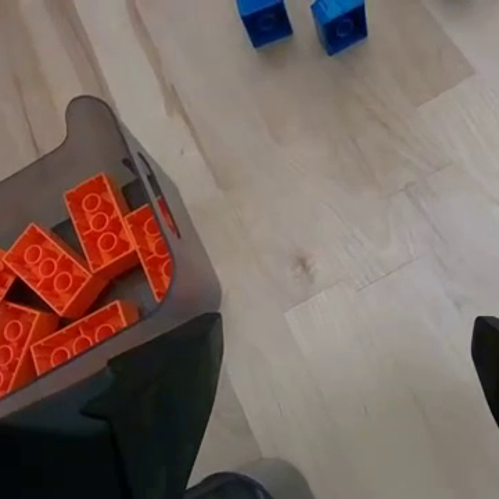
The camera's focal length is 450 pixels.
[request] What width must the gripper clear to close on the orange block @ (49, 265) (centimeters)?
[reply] 3.6 cm
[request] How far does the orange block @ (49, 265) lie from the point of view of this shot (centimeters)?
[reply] 29.5 cm
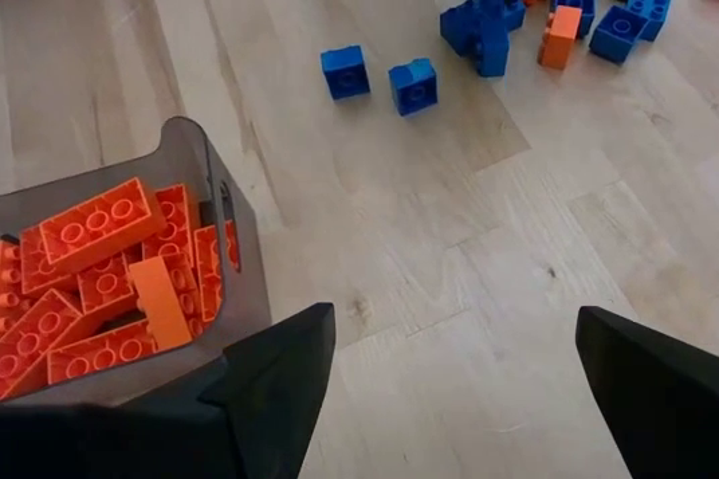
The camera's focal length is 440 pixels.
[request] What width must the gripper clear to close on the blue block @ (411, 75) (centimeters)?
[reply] 3.5 cm
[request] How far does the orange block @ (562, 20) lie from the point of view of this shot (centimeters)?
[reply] 33.0 cm
